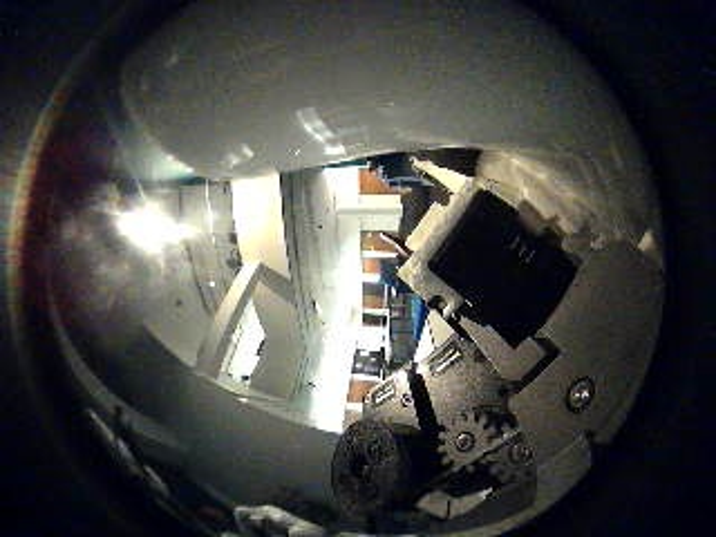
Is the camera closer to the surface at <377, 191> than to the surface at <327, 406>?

no

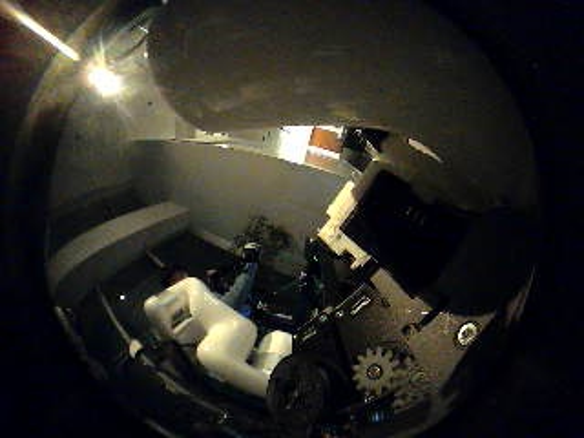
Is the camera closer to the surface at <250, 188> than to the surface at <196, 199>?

yes

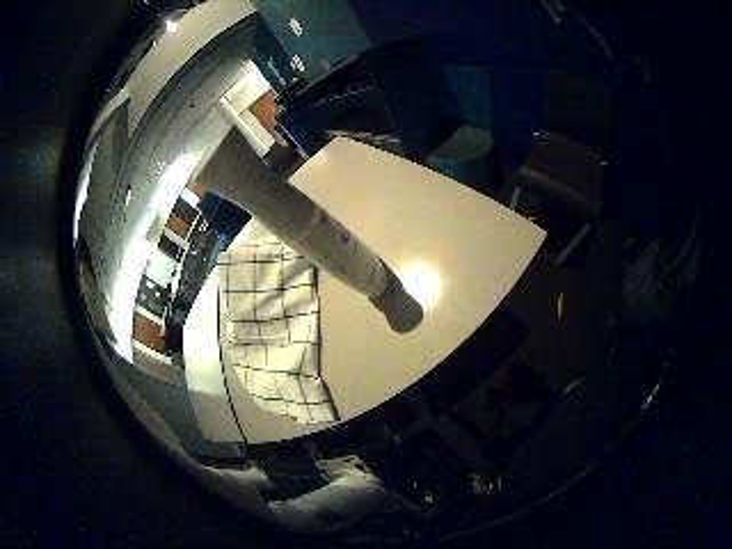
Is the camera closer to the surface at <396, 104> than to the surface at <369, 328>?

no

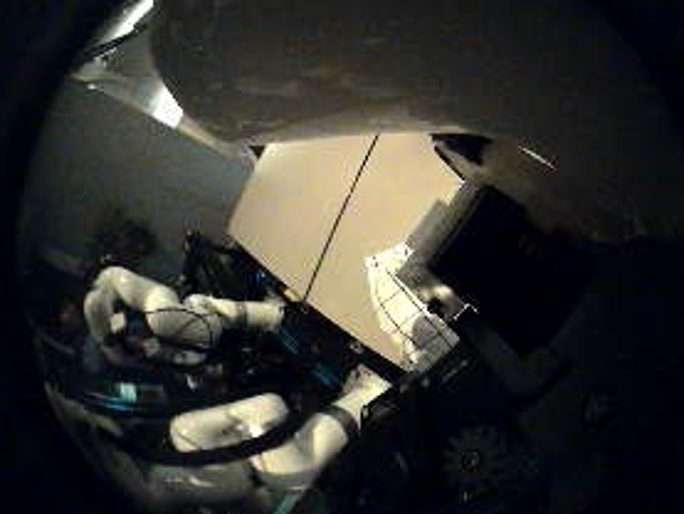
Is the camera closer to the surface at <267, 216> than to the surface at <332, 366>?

no

